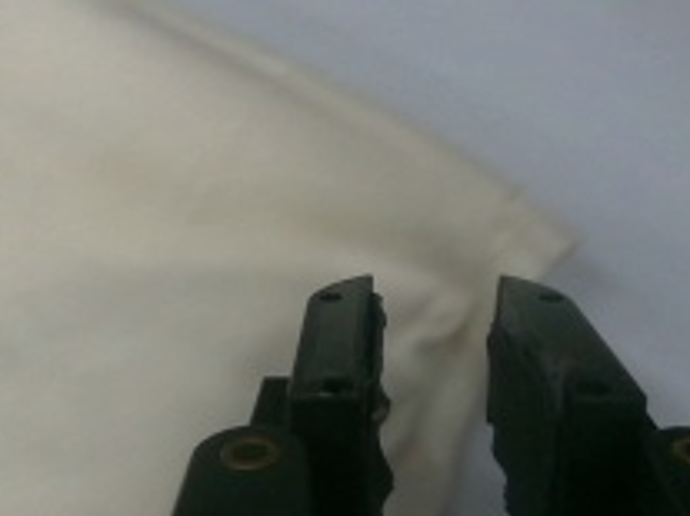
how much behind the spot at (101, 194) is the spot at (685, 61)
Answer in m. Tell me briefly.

Something like 0.029 m.

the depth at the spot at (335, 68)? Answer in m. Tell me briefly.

Roughly 0.169 m.

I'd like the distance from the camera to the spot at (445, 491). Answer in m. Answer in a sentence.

It's about 0.128 m away.

